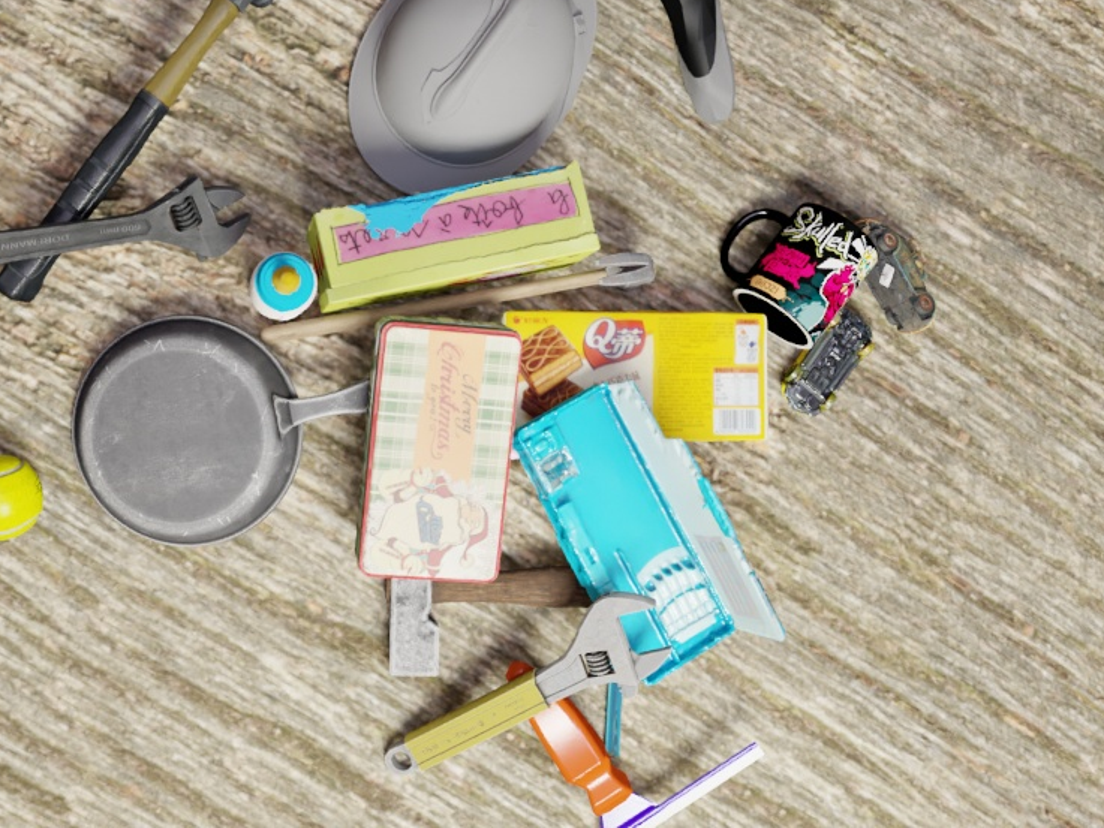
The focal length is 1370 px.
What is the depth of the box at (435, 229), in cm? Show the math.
Edge pixels: (312, 264), (591, 208)
Physical size ≈ 23.0 cm
Size in pixels = √((591 − 312)² + (264 − 208)²) = 285 px
Distance = focal length × physical size / size in pixels = 1370 × 23.0 / 285 = 110.6 cm
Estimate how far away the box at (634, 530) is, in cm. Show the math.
Edge pixels: (576, 395), (703, 650)
Physical size ≈ 21.9 cm
Size in pixels = √((703 − 576)² + (650 − 395)²) = 285 px
Distance = focal length × physical size / size in pixels = 1370 × 21.9 / 285 = 105.3 cm
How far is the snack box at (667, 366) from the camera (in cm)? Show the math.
Edge pixels: (520, 374), (768, 378)
Physical size ≈ 20.9 cm
Size in pixels = √((768 − 520)² + (378 − 374)²) = 248 px
Distance = focal length × physical size / size in pixels = 1370 × 20.9 / 248 = 115.5 cm
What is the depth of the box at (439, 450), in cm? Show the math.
Edge pixels: (449, 324), (427, 580)
Physical size ≈ 20.1 cm
Size in pixels = √((449 − 427)² + (580 − 324)²) = 257 px
Distance = focal length × physical size / size in pixels = 1370 × 20.1 / 257 = 107.1 cm
